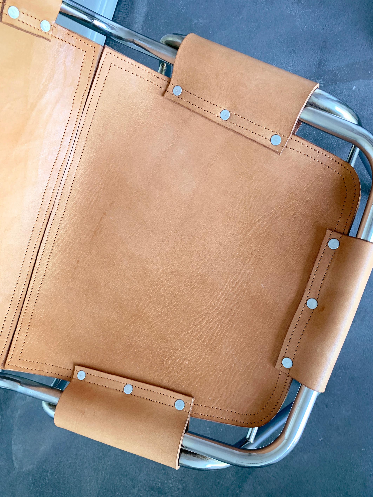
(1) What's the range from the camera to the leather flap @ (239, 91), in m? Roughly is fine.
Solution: 0.55 m
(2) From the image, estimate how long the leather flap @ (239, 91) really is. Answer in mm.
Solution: 160 mm
